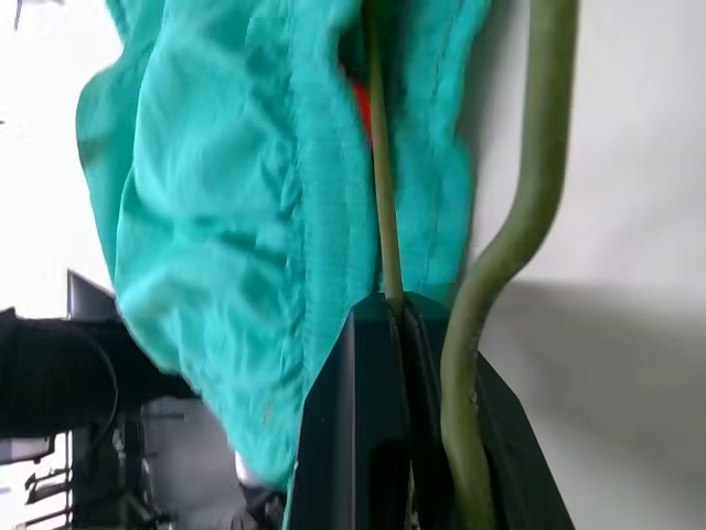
[request] For this image, determine the depth of the surface at (x=292, y=48). [inches]
[reply] 4.2 in
[request] Checking: how far is the surface at (x=366, y=349) from the surface at (x=430, y=232) (inches)?
[reply] 1.7 in
[request] distance from camera to the surface at (x=366, y=349) (inches)?
[reply] 2.7 in
[request] Camera distance of the surface at (x=637, y=265) (inches)?
[reply] 3.4 in
